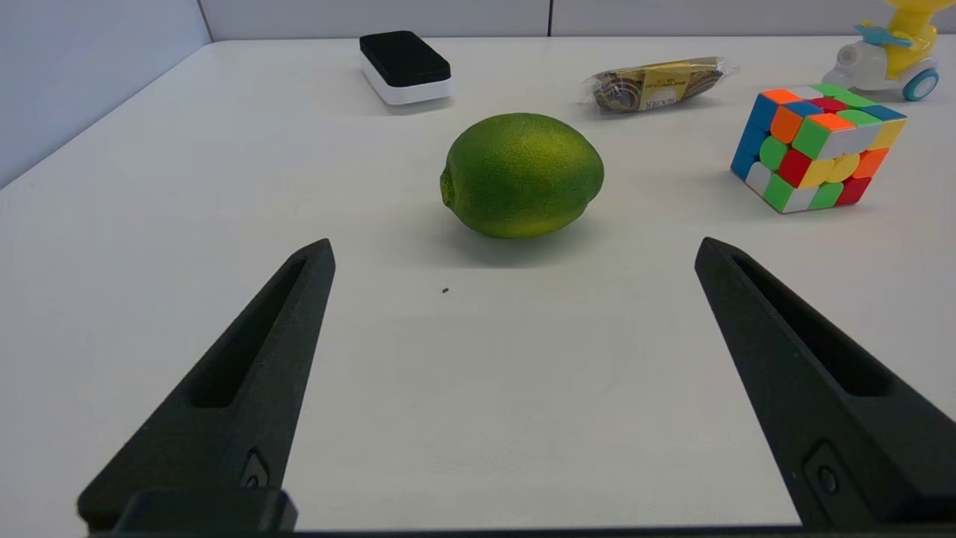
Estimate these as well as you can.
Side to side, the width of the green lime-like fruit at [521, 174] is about 8.6 cm.
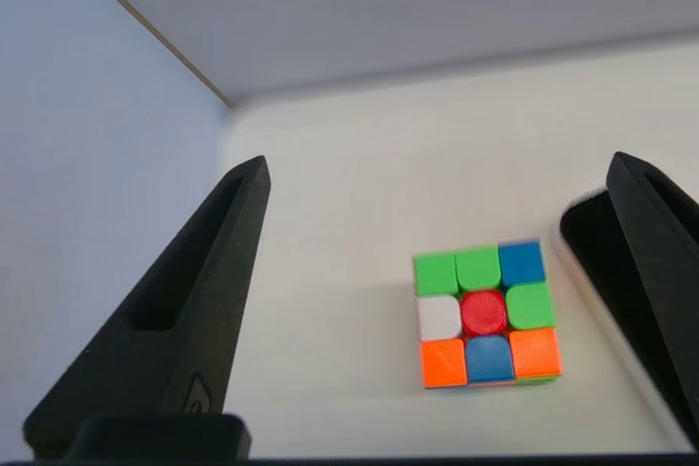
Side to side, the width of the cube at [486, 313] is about 5.8 cm.
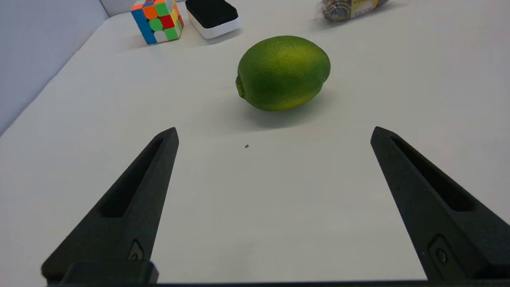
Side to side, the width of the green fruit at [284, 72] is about 8.4 cm.
